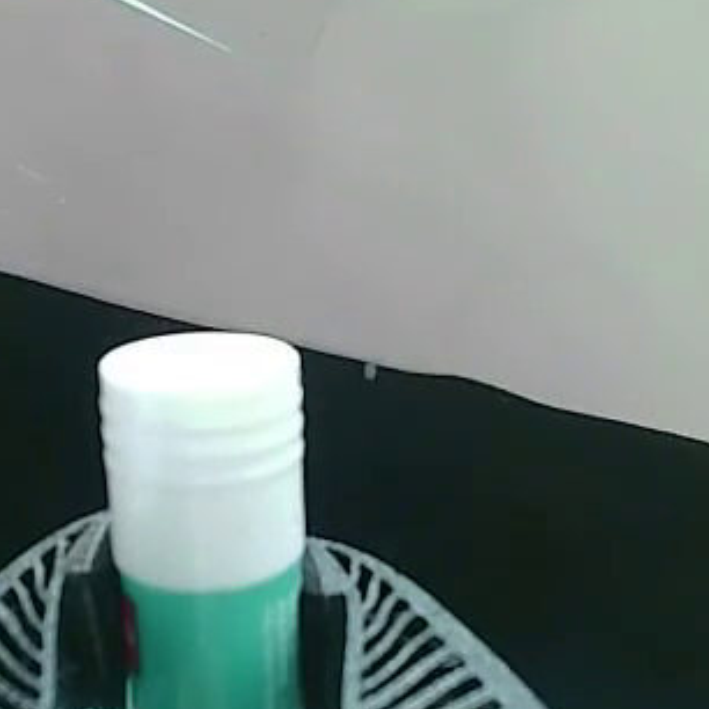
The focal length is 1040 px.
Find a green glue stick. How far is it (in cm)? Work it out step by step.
Pixel: (200, 626)
Edges: (134, 644), (298, 637)
Apparent size = √((298 − 134)² + (644 − 637)²) = 164 px
True size ≈ 1.9 cm
Distance = focal length × true size ÷ apparent size = 1040 × 1.9 ÷ 164 = 12.0 cm
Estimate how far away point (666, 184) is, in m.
0.340
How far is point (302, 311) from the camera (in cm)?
49.1
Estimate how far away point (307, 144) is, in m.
0.416
